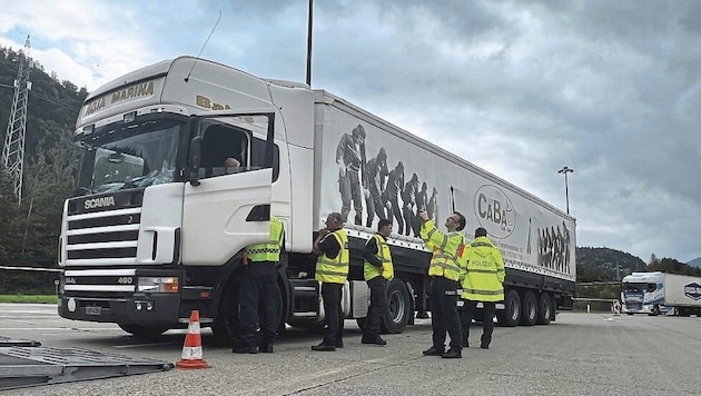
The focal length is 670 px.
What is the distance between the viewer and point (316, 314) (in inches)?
360

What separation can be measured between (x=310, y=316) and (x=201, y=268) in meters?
1.95

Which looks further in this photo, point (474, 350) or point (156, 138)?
point (474, 350)

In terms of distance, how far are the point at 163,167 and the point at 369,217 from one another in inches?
157

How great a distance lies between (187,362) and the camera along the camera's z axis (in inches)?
246

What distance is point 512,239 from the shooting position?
16.4 meters

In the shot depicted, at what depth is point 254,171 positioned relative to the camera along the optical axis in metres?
7.82

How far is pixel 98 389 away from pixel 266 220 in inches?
122

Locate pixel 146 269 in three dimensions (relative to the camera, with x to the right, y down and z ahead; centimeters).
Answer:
(-224, 79, 737)

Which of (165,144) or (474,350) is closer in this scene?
(165,144)

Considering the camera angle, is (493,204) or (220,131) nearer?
(220,131)

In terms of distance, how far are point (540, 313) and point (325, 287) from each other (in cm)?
1119

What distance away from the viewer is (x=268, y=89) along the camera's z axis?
29.7 feet

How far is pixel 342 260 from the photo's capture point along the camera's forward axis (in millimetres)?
8555

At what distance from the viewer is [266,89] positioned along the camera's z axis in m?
9.00

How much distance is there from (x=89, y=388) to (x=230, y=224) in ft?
9.49

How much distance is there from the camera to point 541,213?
62.3 feet

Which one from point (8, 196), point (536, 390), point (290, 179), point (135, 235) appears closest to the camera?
point (536, 390)

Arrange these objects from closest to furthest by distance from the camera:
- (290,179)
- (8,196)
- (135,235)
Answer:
(135,235)
(290,179)
(8,196)

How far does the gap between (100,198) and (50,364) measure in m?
2.88

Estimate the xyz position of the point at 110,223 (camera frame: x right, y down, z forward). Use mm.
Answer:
(-2723, 284, 7625)

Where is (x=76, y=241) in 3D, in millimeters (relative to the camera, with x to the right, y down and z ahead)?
(-3275, 525, 8016)

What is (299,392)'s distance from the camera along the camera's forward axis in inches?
206
